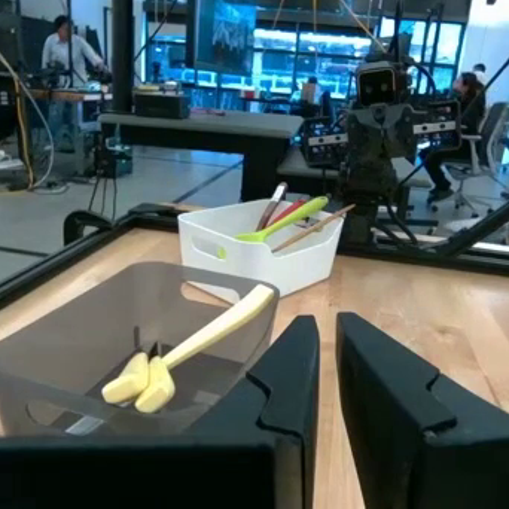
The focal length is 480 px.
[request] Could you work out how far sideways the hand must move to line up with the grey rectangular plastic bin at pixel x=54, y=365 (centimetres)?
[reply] left 16.8 centimetres
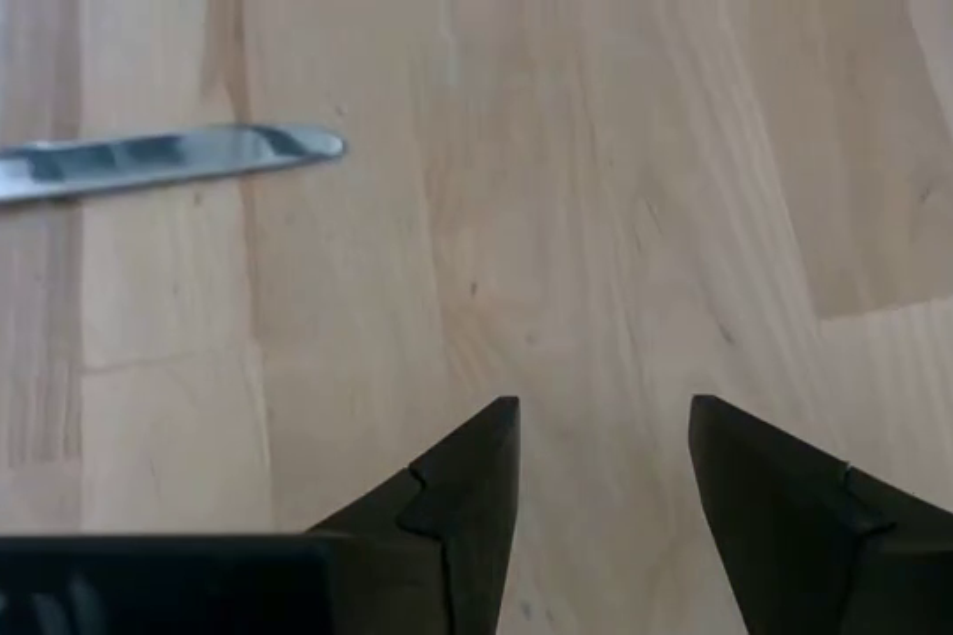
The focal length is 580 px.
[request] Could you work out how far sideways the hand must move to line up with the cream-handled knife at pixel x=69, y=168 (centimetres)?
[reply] left 14.1 centimetres
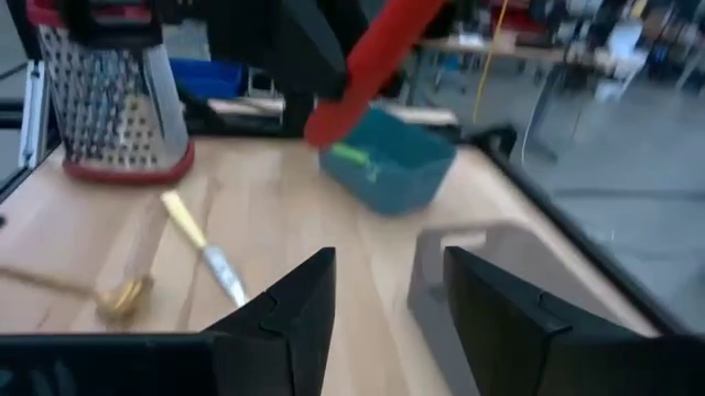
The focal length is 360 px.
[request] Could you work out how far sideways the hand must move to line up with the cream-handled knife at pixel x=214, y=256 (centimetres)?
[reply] left 16.4 centimetres
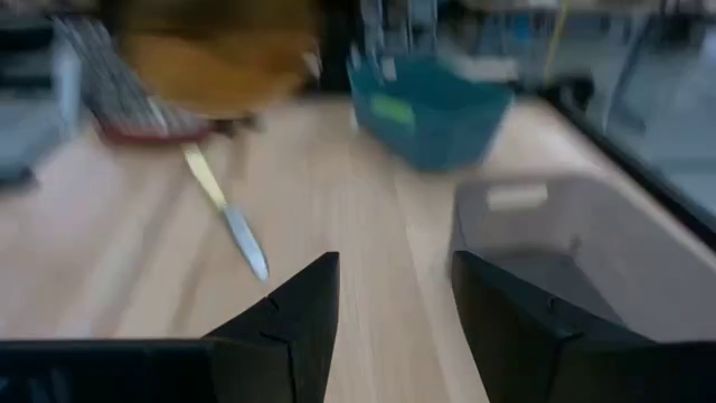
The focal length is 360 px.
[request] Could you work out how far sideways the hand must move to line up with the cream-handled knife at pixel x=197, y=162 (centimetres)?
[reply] left 20.8 centimetres
